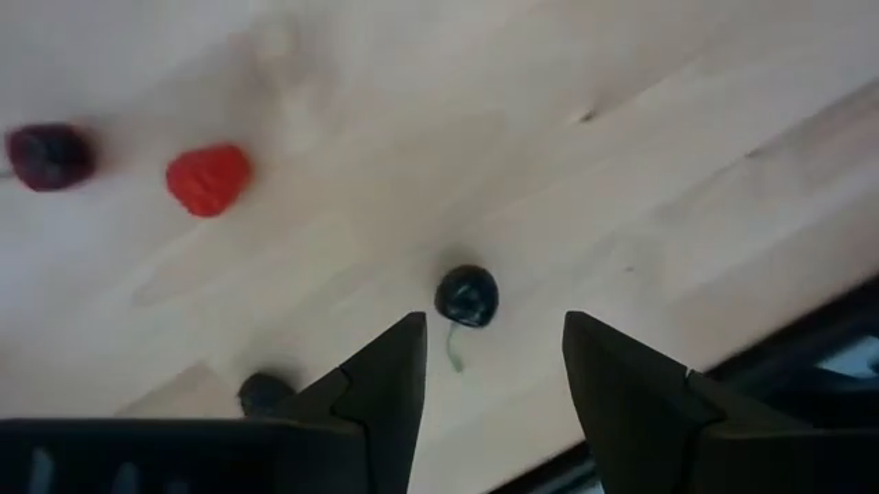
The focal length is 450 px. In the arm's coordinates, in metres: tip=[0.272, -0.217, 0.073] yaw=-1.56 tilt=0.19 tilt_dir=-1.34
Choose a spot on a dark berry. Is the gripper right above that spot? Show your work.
Dark berry: pixel (467, 297)
Spot straight below the gripper: (432, 239)
Offset right in the picture ≈ 0.012 m
Offset up in the picture ≈ -0.021 m
Picture right, in the arm's axes = (cos(yaw), sin(yaw)) = (cos(-1.56), sin(-1.56)) = (0.011, -1.000)
Picture up, in the arm's axes = (-sin(yaw), cos(yaw)) = (1.000, 0.011)
Move = offset right × picture right + offset up × picture up = 0.012 × (0.011, -1.000) + (-0.021) × (1.000, 0.011) = (-0.021, -0.012) m
New position = tip + move = (0.272, -0.217) + (-0.021, -0.012) = (0.251, -0.229) m
Length of the move = √((-0.021)² + (-0.012)²) = 0.024 m
Lined up (within 0.02 m)? 0.024 ≥ 0.02, so no
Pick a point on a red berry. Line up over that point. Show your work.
Red berry: pixel (208, 179)
Spot straight below the gripper: (432, 239)
Offset right in the picture ≈ -0.084 m
Offset up in the picture ≈ 0.029 m
Picture right, in the arm's axes = (cos(yaw), sin(yaw)) = (cos(-1.56), sin(-1.56)) = (0.011, -1.000)
Picture up, in the arm's axes = (-sin(yaw), cos(yaw)) = (1.000, 0.011)
Move = offset right × picture right + offset up × picture up = -0.084 × (0.011, -1.000) + 0.029 × (1.000, 0.011) = (0.028, 0.084) m
New position = tip + move = (0.272, -0.217) + (0.028, 0.084) = (0.300, -0.133) m
Length of the move = √(0.028² + 0.084²) = 0.089 m
Lined up before the move (within 0.02 m)? 0.089 ≥ 0.02, so no
